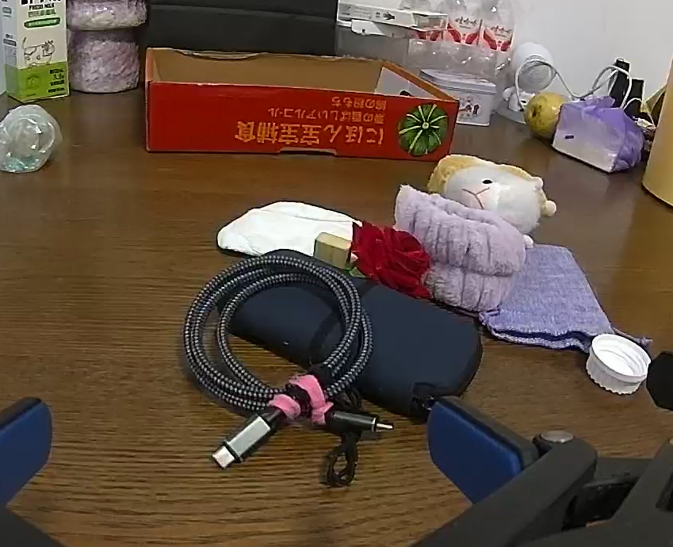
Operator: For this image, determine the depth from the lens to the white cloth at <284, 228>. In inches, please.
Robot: The depth of the white cloth at <284, 228> is 16.0 inches.
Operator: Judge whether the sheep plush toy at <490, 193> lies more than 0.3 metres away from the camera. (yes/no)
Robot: yes
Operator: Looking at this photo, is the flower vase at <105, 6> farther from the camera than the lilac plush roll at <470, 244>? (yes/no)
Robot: yes
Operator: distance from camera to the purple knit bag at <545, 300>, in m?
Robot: Relative to the camera, the purple knit bag at <545, 300> sits at a depth of 0.391 metres.
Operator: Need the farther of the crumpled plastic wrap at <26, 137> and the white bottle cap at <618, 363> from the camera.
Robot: Measured from the camera, the farther of the crumpled plastic wrap at <26, 137> and the white bottle cap at <618, 363> is the crumpled plastic wrap.
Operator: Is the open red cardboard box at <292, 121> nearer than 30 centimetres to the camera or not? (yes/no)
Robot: no
